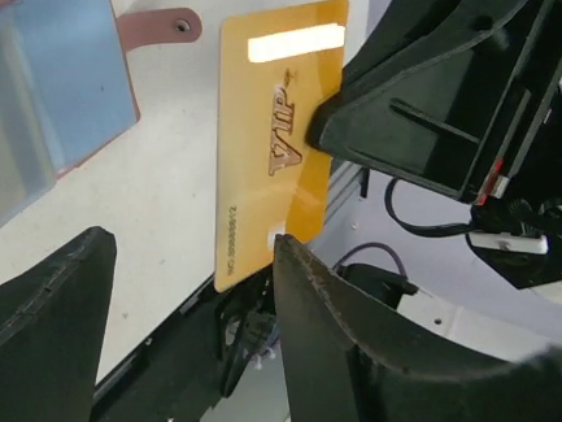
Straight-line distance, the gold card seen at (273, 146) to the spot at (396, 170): 6 cm.
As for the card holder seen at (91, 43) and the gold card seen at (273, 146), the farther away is the card holder.
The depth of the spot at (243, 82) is 15 cm.
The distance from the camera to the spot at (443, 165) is 23 cm.
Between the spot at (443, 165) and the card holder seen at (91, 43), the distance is 19 cm.
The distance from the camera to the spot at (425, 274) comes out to 89 cm.
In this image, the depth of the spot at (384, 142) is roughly 21 cm.
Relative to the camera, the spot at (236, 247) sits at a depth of 18 cm.
